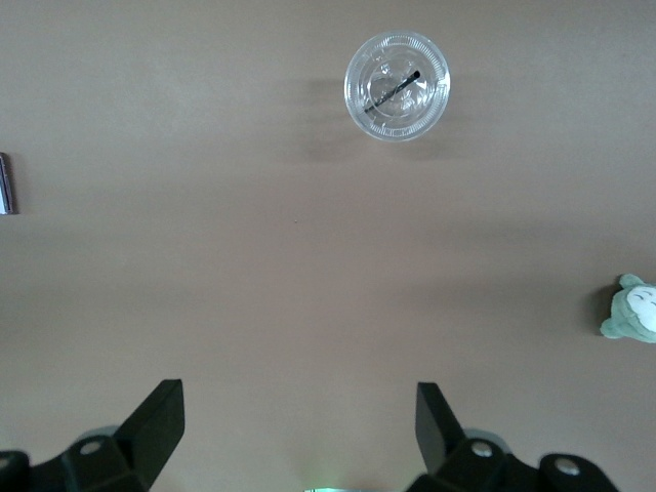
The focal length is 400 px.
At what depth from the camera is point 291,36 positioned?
491 mm

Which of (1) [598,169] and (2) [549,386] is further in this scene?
(2) [549,386]

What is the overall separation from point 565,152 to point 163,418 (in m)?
0.554

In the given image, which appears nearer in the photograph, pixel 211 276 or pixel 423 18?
pixel 423 18

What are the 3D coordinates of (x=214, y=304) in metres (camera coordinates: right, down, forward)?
(-0.174, 0.086, 0.595)

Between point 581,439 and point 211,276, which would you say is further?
point 581,439

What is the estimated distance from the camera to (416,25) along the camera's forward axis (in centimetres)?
48.1

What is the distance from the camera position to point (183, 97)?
1.699ft

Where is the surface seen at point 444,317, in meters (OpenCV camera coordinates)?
(0.167, 0.102, 0.581)

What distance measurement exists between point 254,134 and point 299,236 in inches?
5.89

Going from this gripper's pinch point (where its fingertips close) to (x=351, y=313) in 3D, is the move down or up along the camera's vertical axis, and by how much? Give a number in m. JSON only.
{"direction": "down", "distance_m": 0.037}

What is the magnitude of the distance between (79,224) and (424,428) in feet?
1.967

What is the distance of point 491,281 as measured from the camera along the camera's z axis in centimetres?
56.3

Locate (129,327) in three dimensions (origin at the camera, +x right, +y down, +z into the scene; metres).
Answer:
(-0.313, 0.124, 0.613)

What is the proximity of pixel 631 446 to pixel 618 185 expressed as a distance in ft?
1.384

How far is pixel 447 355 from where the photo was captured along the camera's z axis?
1.958ft

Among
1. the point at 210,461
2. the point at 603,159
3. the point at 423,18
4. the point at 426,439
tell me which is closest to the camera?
the point at 426,439

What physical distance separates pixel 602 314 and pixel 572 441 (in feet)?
0.725

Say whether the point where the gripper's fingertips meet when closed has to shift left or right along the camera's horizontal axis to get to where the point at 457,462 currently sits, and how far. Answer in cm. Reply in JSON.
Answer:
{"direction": "right", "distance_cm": 4.3}

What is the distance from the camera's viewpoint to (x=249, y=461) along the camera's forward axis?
67.0 centimetres

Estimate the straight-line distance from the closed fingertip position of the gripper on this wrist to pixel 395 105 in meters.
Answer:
0.313

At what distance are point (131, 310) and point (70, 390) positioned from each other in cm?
19.4

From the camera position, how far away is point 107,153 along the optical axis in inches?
21.38

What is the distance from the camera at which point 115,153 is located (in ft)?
1.780

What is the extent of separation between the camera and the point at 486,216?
539mm

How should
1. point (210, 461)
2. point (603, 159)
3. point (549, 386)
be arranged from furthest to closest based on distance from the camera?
point (210, 461) > point (549, 386) > point (603, 159)

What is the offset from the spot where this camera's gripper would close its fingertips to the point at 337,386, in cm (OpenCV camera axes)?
(2.2, 15.9, 45.8)
